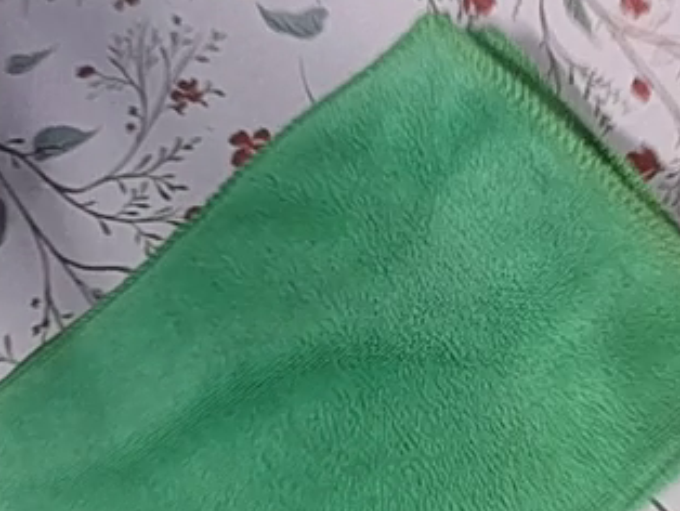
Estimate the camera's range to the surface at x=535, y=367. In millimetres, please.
199 millimetres.
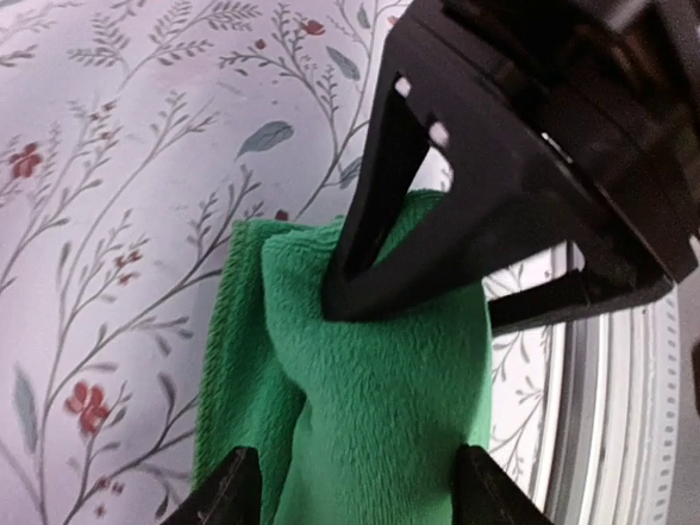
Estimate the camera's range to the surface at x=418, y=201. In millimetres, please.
104 millimetres.
